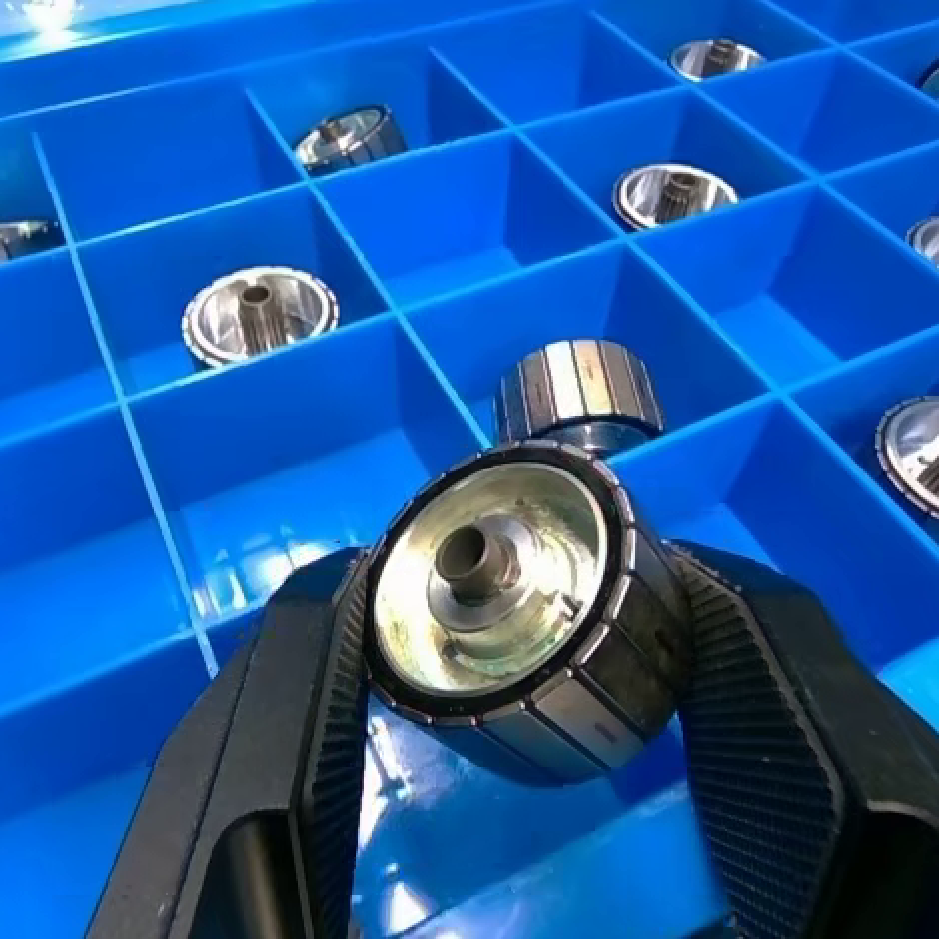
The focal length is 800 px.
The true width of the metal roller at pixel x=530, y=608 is 4 centimeters.
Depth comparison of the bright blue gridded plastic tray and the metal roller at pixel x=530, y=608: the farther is the bright blue gridded plastic tray.
